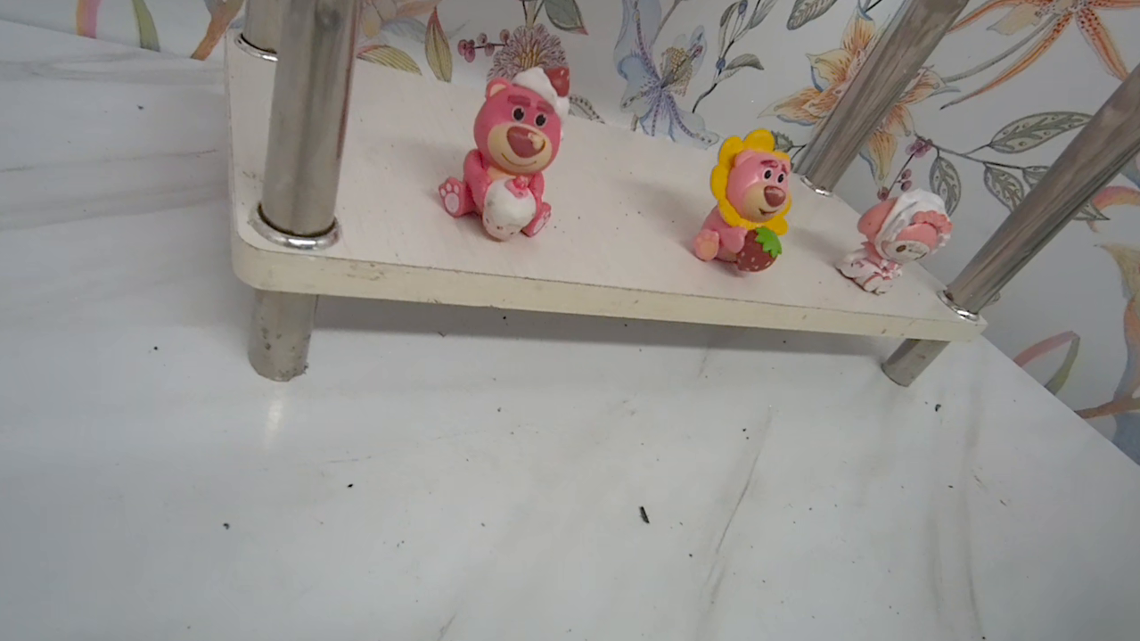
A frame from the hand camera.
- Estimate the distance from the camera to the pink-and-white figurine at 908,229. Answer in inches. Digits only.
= 14.2
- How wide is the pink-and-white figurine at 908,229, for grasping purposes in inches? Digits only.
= 1.6
